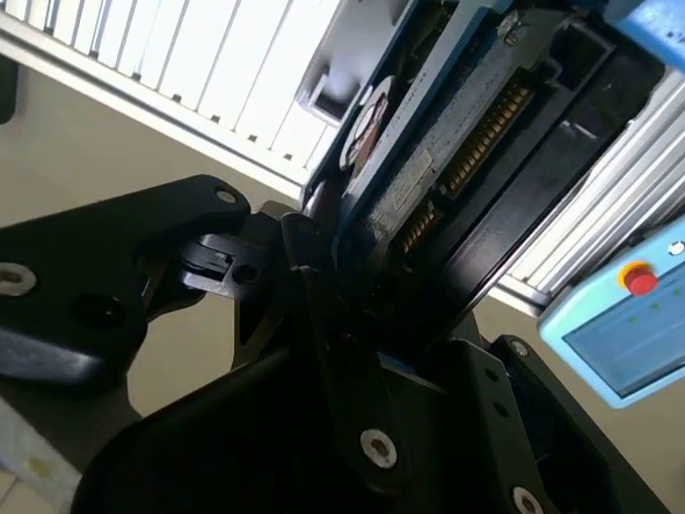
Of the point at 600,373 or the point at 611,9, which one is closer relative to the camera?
the point at 611,9

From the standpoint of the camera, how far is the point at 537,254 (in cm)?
53.2

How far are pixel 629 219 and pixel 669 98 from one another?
133 mm

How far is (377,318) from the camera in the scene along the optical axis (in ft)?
0.365

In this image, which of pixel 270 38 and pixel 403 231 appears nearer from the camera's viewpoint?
pixel 403 231

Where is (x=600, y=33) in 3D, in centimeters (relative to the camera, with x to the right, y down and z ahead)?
(4.6, -4.0, 8.0)

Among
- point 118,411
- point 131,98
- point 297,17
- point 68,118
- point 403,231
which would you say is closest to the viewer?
point 118,411

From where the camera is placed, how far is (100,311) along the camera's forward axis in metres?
0.073

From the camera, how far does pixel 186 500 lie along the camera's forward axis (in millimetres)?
57

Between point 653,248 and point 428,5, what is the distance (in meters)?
0.453

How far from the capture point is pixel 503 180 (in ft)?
0.307

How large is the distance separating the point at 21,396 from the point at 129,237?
3.3 centimetres

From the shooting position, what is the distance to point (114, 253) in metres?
0.080

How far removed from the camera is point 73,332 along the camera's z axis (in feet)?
0.211

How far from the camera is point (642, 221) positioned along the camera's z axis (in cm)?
50.2

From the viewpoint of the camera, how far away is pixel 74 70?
0.437 meters

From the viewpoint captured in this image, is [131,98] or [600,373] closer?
[131,98]

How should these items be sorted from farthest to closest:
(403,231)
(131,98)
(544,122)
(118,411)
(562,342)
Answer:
(562,342) → (131,98) → (403,231) → (544,122) → (118,411)

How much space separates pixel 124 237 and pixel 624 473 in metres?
0.108

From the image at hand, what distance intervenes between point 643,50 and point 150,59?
1.473 ft

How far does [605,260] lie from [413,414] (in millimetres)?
535

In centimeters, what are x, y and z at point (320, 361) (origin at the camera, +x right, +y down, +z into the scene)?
(-0.4, 1.8, 7.8)

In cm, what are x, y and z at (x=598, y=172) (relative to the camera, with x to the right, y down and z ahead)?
(26.8, -8.8, 47.3)
